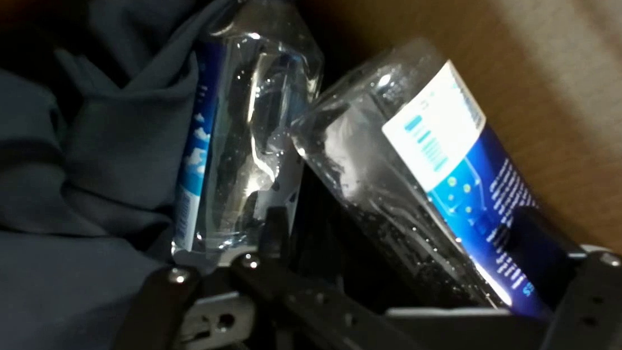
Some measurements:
viewer distance to the point at <328, 240> = 8 inches.
spatial distance the point at <426, 331> to the point at <54, 221> = 5 inches.
the point at <420, 6> camera range = 8 inches.
farther one between the point at <134, 337> and the point at <103, 125> = The point at <103, 125>.
the point at <426, 331> z-depth = 4 inches.
the point at <54, 221> distance from lens = 6 inches.
the point at <50, 327> depth value = 6 inches.
the point at <50, 327> ↔ the point at <134, 337> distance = 4 inches.
